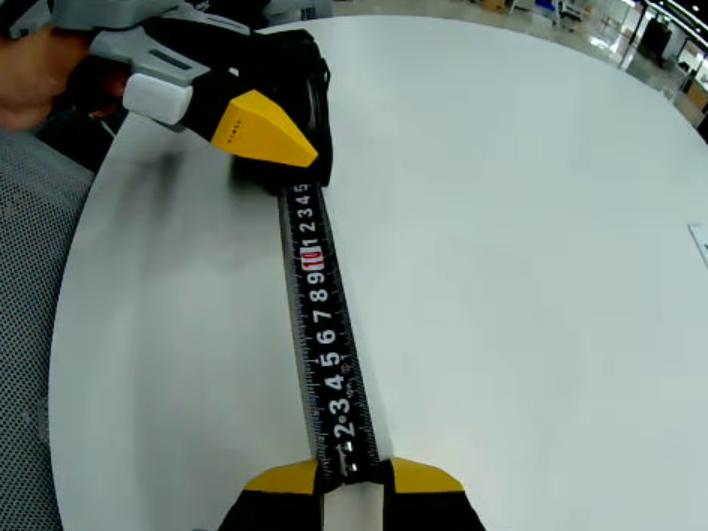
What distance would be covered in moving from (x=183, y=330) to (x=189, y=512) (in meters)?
0.091

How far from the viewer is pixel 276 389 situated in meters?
0.128

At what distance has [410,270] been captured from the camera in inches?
6.04

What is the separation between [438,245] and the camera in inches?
6.30

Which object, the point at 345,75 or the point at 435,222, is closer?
the point at 435,222

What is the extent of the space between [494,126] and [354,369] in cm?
20.4

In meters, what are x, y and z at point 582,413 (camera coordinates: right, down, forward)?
(0.115, 0.070, 0.115)

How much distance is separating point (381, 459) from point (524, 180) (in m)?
0.184

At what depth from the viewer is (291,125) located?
5.79 inches

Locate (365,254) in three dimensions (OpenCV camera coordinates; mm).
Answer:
(6, -6, 158)

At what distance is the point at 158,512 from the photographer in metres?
0.097

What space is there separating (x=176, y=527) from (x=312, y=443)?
0.284ft

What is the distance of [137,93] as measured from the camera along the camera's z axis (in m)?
0.114

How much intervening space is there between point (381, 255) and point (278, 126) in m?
0.082

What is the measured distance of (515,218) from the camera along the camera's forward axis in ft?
0.553

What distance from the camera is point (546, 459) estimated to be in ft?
0.350

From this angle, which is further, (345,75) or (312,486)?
(345,75)

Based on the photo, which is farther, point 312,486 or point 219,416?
point 219,416

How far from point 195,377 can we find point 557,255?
20.3 centimetres

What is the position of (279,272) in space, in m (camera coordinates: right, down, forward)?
(-0.037, 0.003, 0.155)

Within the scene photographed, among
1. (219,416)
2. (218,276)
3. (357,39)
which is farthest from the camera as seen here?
(357,39)

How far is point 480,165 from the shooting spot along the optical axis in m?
0.188

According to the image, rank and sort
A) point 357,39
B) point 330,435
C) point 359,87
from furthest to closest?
point 357,39 → point 359,87 → point 330,435
